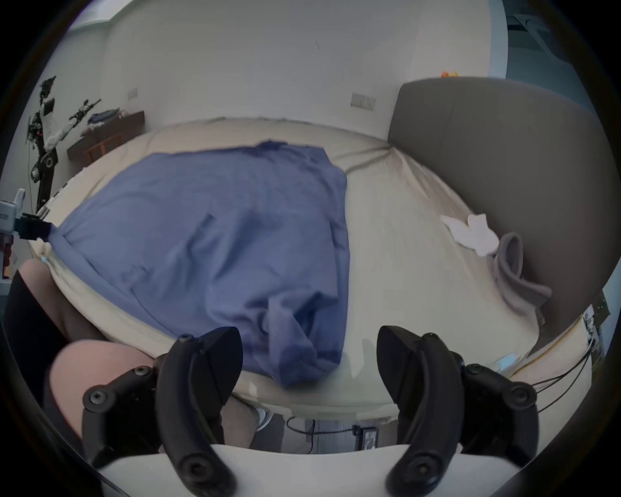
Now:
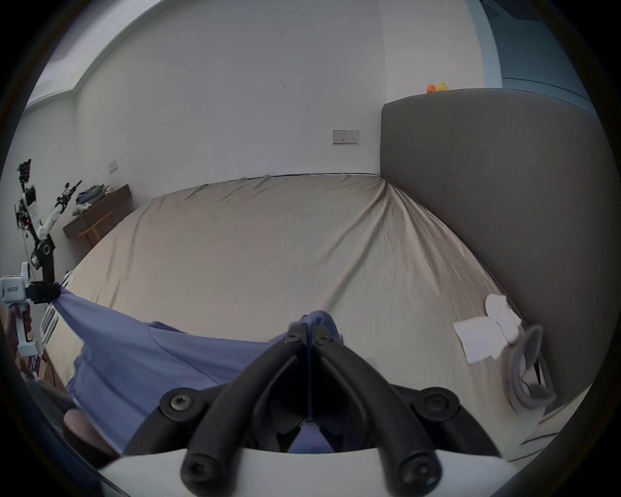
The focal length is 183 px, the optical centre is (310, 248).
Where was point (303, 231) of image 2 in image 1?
[315, 146]
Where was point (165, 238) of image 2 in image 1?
[183, 141]
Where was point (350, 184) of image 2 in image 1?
[358, 137]
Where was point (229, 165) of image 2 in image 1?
[249, 103]
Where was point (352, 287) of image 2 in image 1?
[354, 173]
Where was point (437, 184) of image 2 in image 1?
[434, 144]
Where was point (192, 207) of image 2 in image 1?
[210, 128]
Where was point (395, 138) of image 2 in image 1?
[406, 110]
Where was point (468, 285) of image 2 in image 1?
[452, 207]
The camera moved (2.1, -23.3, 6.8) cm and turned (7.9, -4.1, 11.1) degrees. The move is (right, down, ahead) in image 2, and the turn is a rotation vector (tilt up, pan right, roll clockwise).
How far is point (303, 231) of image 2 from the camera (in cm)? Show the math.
Same point in image 1: (315, 146)
Lens distortion: too large to triangulate
Estimated depth ≈ 57.7 cm
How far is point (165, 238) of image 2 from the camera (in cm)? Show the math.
Same point in image 1: (183, 141)
Lens distortion: too large to triangulate
Estimated depth ≈ 61.9 cm
